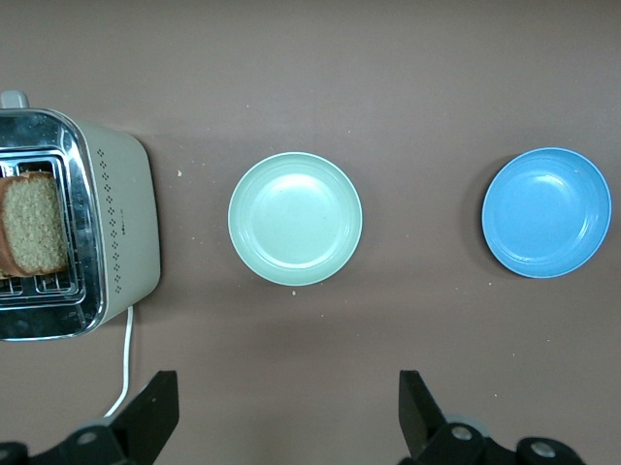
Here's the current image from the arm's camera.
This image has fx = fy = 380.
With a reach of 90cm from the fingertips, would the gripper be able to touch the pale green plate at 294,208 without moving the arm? Yes
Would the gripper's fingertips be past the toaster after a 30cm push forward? Yes
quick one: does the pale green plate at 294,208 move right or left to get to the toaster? Left
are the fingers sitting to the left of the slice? No
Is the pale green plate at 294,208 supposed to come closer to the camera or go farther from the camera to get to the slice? Closer
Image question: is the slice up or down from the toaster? Down
